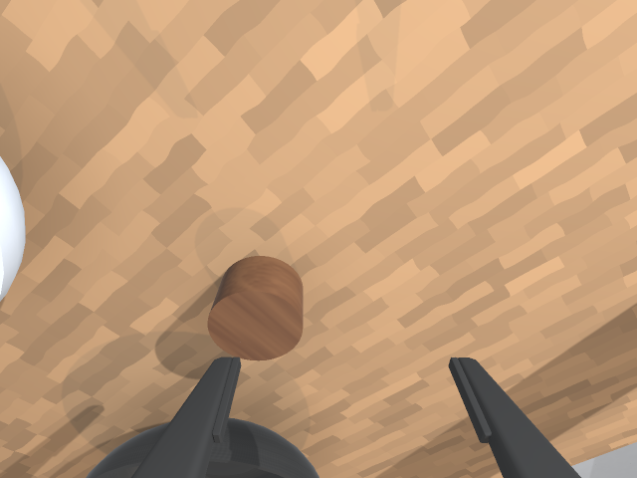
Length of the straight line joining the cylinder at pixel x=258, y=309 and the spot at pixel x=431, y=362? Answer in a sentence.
It comes to 14.1 cm.

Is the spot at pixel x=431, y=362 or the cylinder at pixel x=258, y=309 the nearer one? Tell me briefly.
Closer: the cylinder at pixel x=258, y=309

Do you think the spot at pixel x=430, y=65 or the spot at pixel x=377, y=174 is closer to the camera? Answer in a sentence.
The spot at pixel x=430, y=65 is closer.

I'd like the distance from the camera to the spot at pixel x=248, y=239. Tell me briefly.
Estimated at 18.0 cm.

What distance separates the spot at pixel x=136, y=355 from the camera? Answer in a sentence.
Its depth is about 22.1 cm.

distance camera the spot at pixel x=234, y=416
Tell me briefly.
Roughly 25.8 cm from the viewpoint.

